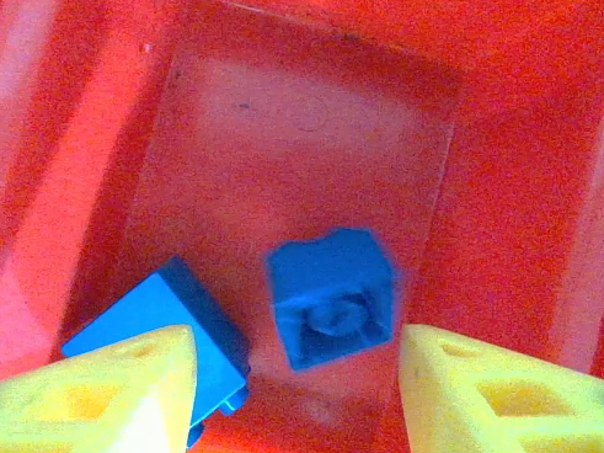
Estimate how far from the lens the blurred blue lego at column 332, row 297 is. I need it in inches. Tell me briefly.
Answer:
5 in from the camera.
